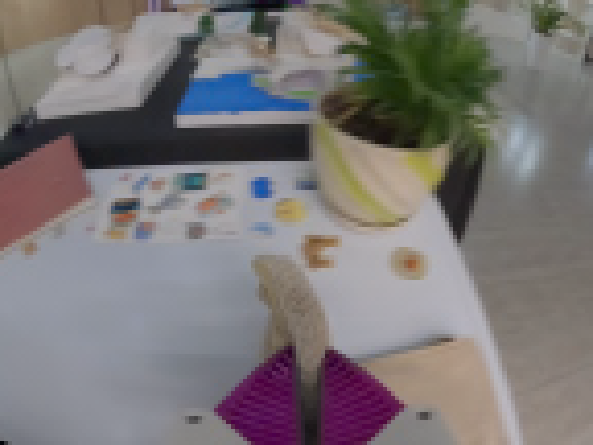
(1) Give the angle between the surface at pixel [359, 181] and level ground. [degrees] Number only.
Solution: 87
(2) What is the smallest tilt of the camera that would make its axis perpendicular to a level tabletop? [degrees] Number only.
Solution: 45
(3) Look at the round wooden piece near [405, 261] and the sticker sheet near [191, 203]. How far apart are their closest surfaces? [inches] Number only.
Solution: 7.9
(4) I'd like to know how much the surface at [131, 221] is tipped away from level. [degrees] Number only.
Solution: 1
